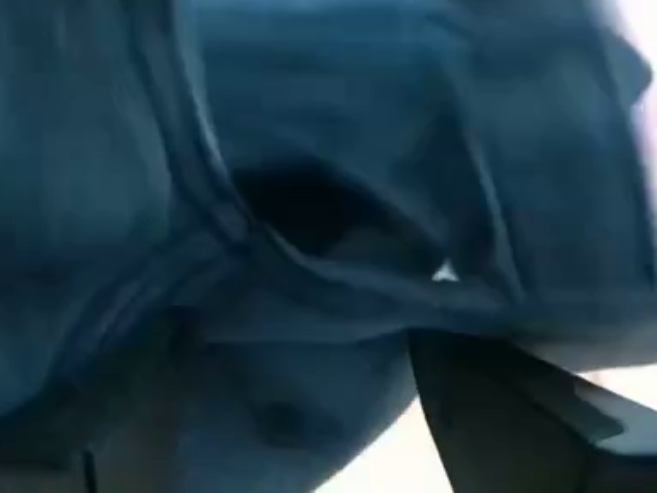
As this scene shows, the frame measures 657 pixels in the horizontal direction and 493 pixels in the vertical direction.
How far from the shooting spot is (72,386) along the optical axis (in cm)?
6.8

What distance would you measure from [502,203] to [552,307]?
18 mm

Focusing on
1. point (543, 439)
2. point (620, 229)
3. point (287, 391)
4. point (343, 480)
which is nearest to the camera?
point (543, 439)

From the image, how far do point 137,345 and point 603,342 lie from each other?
74 mm

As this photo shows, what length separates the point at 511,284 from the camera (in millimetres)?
93

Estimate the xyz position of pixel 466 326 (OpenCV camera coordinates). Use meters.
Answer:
(0.022, 0.013, 0.095)

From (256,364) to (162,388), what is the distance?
28 mm

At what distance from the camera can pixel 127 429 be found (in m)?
0.067

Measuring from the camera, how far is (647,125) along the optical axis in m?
0.328

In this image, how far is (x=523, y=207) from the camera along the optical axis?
9.2 centimetres

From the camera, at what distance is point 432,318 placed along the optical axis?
0.316 feet

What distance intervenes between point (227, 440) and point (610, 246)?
0.079 meters

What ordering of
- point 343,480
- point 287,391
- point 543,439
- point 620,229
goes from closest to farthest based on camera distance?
point 543,439 → point 620,229 → point 287,391 → point 343,480

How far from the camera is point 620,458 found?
59 millimetres

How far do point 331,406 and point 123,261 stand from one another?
53 millimetres

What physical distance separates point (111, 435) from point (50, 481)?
15mm

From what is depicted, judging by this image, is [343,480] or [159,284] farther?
[343,480]

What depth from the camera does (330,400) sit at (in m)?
0.116

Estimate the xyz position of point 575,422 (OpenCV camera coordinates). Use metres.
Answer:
(0.028, 0.020, 0.067)

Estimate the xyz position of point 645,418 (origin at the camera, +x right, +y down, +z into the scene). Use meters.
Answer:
(0.036, 0.020, 0.069)

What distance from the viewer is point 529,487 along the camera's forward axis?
7.3cm

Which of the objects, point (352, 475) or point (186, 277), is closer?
point (186, 277)
